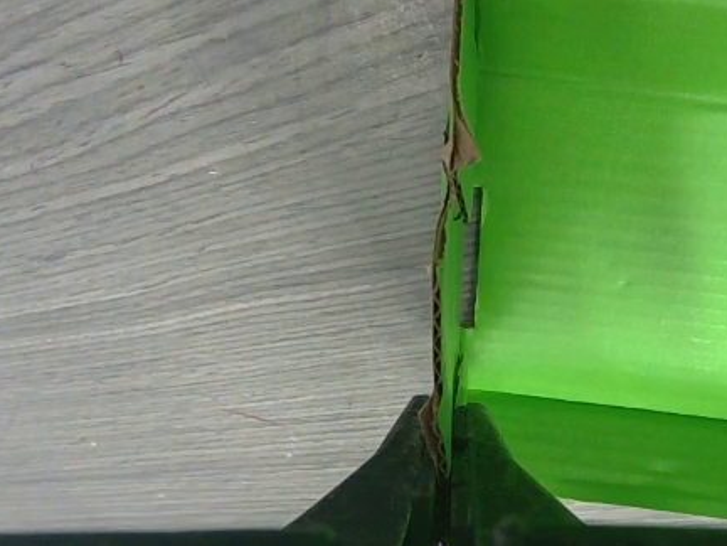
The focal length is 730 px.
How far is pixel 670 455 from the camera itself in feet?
0.471

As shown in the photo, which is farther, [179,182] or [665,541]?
[179,182]

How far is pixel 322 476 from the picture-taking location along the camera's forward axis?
0.709 ft

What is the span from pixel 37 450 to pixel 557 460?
0.181m

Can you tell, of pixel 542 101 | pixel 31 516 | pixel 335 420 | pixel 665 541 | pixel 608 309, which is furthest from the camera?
pixel 31 516

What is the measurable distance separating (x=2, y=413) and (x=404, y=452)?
178 millimetres

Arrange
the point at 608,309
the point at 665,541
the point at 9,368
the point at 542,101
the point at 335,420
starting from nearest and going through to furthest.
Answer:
the point at 665,541, the point at 542,101, the point at 608,309, the point at 335,420, the point at 9,368

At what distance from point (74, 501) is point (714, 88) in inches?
10.01

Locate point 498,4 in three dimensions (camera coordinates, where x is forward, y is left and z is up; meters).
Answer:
(0.104, -0.020, 0.038)

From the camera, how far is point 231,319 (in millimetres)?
178

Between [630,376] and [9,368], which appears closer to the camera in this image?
[630,376]

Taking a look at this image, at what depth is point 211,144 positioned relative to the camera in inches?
5.69

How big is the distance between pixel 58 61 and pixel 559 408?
11.9 centimetres

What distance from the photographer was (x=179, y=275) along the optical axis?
17.2cm

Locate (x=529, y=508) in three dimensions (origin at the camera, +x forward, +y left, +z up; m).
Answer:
(0.083, -0.020, -0.028)

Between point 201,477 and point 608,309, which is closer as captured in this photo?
point 608,309

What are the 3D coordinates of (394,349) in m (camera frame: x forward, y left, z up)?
(0.169, -0.008, -0.018)

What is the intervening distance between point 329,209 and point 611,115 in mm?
59

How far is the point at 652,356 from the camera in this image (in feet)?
0.462

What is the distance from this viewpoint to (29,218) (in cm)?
17.2

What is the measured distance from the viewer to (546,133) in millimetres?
116

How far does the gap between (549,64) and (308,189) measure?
0.179 feet

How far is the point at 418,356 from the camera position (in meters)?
0.169
